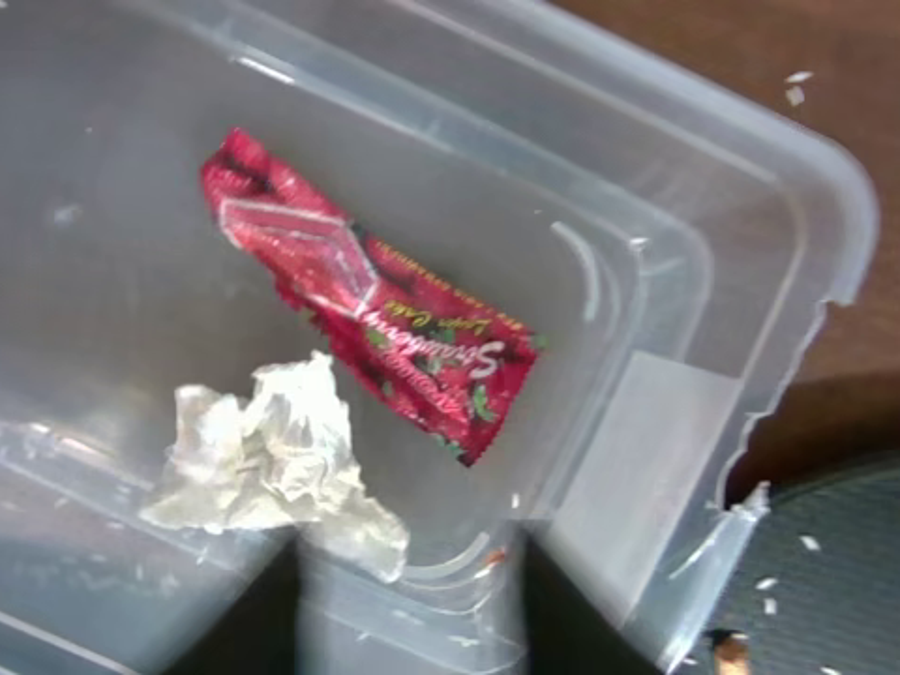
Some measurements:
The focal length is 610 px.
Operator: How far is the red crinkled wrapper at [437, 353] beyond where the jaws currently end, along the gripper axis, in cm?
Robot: 11.9 cm
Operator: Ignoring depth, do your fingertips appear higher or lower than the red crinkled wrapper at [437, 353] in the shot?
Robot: lower
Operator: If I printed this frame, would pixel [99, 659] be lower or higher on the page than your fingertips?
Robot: lower
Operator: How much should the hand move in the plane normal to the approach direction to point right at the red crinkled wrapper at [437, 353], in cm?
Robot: right by 0.8 cm, down by 2.7 cm
